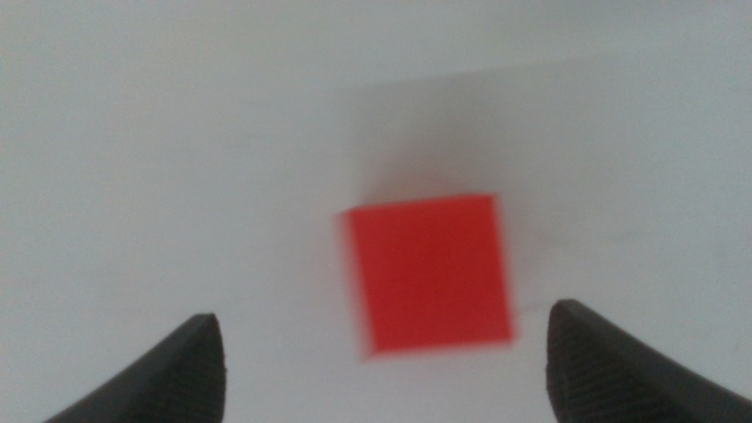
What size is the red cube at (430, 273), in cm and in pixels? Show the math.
Real span ≈ 5.0 cm
Edges: (357, 283), (504, 265)
Span in the image = √((504 − 357)² + (283 − 265)²) = 148 px
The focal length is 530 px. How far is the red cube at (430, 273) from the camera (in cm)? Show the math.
Depth = focal length × real span / span in the image = 530 × 5.0 / 148 = 17.9 cm
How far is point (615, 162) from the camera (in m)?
0.212
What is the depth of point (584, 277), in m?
0.216
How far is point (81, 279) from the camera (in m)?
0.226
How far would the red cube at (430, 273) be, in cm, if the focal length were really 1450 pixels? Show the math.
Depth = focal length × real span / span in the image = 1450 × 5.0 / 148 = 49.0 cm
